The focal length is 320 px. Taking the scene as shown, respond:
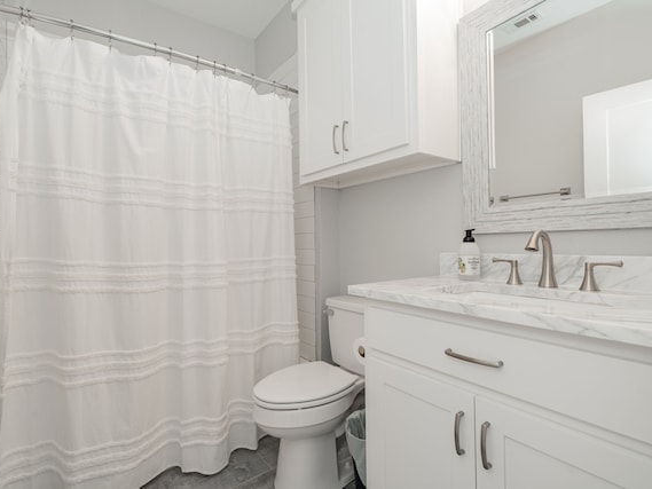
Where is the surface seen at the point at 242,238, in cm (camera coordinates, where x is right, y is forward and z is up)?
(-44, 166, 3)

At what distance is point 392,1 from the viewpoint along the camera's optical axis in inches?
48.3

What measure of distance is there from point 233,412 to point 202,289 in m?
0.66

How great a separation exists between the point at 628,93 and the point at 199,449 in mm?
2079

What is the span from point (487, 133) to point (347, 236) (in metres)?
0.93

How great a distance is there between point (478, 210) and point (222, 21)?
2172 millimetres

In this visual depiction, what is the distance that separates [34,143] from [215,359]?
1.14m

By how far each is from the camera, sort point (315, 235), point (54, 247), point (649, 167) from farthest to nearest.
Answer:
point (315, 235) → point (54, 247) → point (649, 167)

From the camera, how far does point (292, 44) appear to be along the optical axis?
208 cm

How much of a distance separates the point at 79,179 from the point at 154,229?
33cm

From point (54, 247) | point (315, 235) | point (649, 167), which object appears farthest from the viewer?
point (315, 235)

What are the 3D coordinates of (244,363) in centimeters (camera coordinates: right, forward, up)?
(-42, 164, -61)

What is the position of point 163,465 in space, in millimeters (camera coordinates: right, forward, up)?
(-738, 1431, -1000)

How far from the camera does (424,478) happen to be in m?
0.90

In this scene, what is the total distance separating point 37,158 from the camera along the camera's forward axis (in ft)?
3.90

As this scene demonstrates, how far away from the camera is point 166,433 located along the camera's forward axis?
4.73 ft

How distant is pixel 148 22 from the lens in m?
2.04

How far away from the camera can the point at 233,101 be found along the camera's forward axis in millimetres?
1637

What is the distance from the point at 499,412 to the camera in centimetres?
75

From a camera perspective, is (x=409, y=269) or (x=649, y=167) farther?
(x=409, y=269)

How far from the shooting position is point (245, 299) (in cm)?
167

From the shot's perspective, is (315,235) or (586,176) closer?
(586,176)

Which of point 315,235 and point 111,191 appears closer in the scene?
point 111,191
